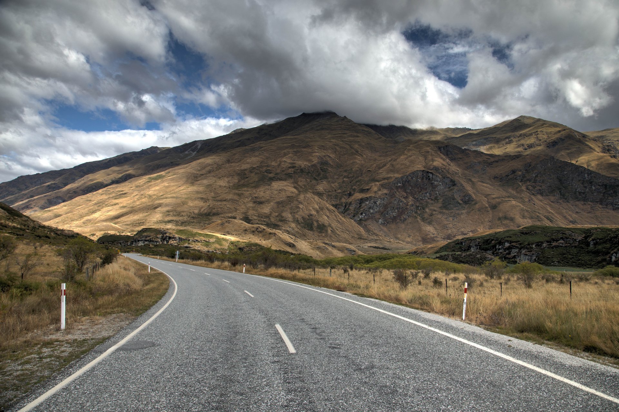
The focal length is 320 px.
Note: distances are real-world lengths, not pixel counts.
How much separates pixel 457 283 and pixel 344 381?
927 inches

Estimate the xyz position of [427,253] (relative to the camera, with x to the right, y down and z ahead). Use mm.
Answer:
(28757, 11723, 78375)

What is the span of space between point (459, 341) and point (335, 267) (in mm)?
35411

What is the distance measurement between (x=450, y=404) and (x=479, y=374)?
123 cm

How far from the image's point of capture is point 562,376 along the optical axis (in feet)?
15.0

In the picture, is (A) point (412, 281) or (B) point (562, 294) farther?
(A) point (412, 281)

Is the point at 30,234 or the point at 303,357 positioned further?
the point at 30,234

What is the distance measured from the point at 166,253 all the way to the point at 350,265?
118 ft

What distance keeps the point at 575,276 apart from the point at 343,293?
3003 centimetres

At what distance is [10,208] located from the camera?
138 feet

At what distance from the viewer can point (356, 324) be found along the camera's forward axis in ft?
25.3

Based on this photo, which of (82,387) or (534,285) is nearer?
(82,387)

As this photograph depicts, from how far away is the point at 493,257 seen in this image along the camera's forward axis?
56.5 m

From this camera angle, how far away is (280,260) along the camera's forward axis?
120ft

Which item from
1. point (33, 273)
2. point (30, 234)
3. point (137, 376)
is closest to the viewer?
point (137, 376)

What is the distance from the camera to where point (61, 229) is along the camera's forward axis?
51938 mm

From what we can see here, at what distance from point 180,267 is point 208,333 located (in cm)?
2809

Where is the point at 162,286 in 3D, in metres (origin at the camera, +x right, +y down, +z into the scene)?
(-7.68, 4.20, 16.80)

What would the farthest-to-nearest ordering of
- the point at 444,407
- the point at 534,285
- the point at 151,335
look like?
the point at 534,285 > the point at 151,335 > the point at 444,407

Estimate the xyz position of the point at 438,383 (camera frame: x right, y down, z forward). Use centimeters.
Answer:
(171, 236, 426)

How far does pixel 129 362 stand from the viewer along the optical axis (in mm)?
5203

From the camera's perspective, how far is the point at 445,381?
4340 millimetres

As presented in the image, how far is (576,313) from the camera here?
26.1 ft
